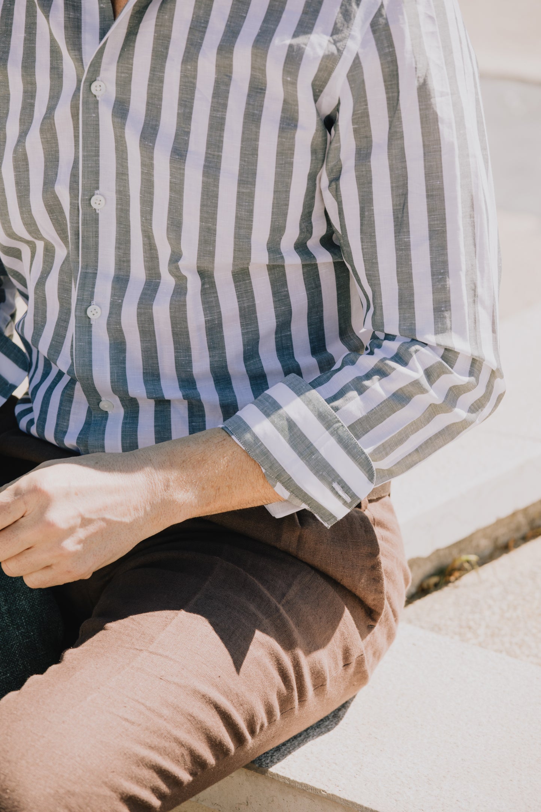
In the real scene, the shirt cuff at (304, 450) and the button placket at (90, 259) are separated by 25.7 cm, point to point.
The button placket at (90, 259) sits 98.1 cm from the camera.
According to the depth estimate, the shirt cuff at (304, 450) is 89.3 cm from the camera.
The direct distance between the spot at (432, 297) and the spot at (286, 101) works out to 19.8 cm.
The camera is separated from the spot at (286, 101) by 92.2 cm.
